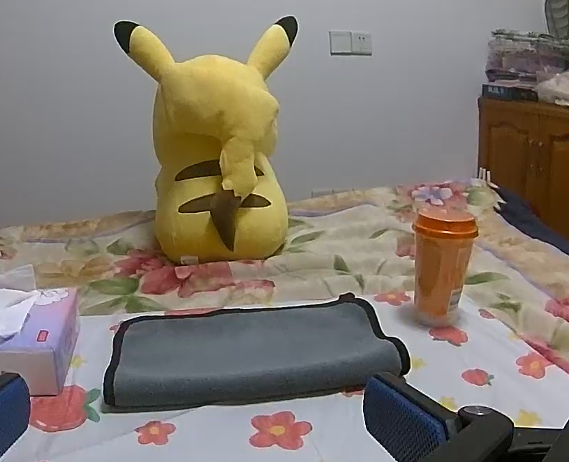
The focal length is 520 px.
From where the picture was taken, the white flowered cloth at [230, 459] is about 15.5 in away.
Between the yellow plush toy at [219, 166] and the orange lidded cup at [442, 264], the one that lies farther from the camera is the yellow plush toy.
The range from the camera to the grey towel at [250, 358] is 20.7 in.
Along the camera's viewing axis, the spot at [304, 12] is 72.2 in out.
Between the tissue box at [28, 340] and the spot at [160, 189], the one closer to the camera is the tissue box at [28, 340].
The range from the camera to the spot at [125, 453] is 15.3 in.
The estimated distance from the white flowered cloth at [230, 459] to the tissue box at [28, 340] is 9.0 in.
